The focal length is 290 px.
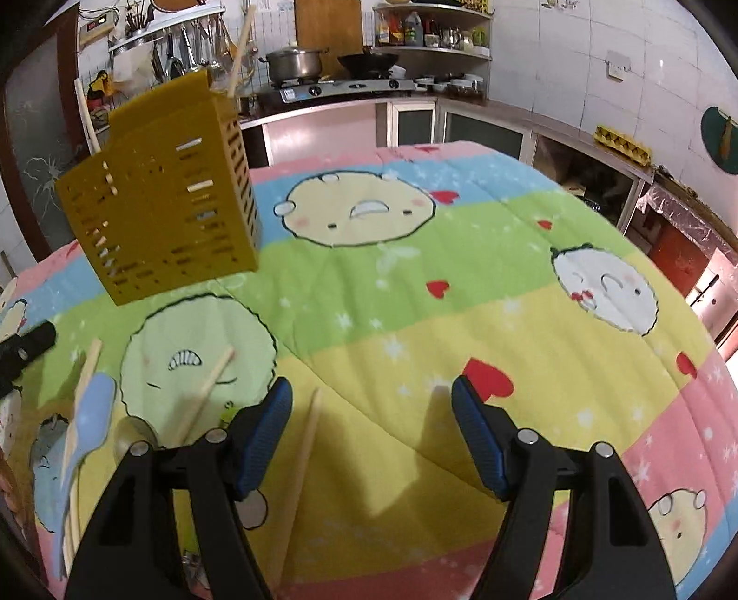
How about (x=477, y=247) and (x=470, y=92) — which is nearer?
(x=477, y=247)

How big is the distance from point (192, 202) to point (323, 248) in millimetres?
104

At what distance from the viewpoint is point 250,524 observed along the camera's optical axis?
8.6cm

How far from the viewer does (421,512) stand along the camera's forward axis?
91 mm

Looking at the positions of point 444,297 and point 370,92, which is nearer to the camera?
point 444,297

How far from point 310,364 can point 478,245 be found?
14.4 centimetres

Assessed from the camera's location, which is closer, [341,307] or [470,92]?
[341,307]

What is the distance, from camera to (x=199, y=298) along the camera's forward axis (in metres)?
0.181

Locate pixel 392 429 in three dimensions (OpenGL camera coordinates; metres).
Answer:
(0.011, -0.058, -0.118)

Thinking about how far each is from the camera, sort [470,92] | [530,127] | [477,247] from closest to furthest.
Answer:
[477,247] → [530,127] → [470,92]

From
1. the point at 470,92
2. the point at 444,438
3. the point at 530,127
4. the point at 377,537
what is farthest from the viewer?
the point at 470,92

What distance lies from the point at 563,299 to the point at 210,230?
0.245 metres

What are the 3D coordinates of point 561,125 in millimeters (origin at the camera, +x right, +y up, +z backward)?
(977, 892, -1004)

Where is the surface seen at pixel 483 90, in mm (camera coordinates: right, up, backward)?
(738, 1363, -1375)

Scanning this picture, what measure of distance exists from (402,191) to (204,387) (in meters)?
0.236

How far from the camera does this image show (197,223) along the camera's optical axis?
170mm

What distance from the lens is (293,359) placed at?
147mm

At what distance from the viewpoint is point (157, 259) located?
6.88 inches

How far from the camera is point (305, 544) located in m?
0.082

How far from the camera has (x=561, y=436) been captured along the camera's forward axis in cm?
10.1

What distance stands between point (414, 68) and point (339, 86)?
3.172 feet

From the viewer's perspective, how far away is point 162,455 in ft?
0.207

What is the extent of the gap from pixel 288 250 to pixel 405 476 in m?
0.177
